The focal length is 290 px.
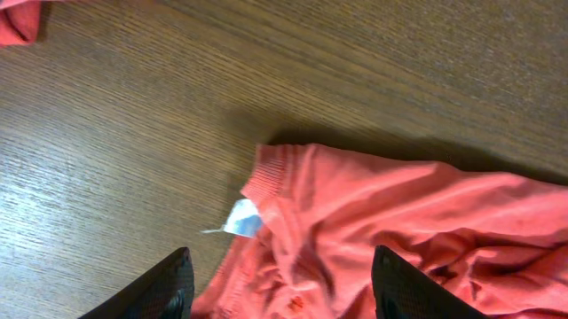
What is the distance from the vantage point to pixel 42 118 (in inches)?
6.99

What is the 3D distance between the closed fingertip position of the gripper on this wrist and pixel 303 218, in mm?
85

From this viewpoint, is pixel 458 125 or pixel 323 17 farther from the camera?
pixel 458 125

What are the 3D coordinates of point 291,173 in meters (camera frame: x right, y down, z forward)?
(0.004, 0.008, 0.172)

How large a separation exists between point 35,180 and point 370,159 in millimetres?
217

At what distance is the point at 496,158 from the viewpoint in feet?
0.662

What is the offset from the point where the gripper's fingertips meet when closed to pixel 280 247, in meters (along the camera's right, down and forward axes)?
(-0.002, 0.022, 0.088)

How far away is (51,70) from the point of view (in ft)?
0.561

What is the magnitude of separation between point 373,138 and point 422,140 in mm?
34

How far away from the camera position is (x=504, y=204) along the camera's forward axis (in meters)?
0.192

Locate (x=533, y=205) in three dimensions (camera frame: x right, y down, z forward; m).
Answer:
(0.171, 0.031, 0.196)

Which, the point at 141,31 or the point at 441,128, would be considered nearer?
the point at 141,31

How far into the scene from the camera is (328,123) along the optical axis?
188 millimetres

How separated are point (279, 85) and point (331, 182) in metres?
0.068

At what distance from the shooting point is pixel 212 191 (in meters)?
0.195

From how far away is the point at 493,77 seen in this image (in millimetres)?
188

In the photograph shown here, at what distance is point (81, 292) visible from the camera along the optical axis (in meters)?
0.208

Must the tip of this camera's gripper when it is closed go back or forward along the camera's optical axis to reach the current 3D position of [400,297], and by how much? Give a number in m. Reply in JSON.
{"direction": "back", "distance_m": 0.022}

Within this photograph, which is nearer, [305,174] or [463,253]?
[305,174]

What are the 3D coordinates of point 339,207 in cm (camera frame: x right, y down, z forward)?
(3.5, 3.0, 18.3)

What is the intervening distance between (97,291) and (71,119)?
0.126 metres

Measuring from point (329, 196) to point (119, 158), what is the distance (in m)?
0.137

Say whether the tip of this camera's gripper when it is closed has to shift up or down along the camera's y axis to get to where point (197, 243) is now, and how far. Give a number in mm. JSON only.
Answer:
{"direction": "down", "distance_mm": 25}

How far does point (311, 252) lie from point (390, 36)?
0.145 metres

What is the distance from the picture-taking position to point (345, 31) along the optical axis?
17.5cm
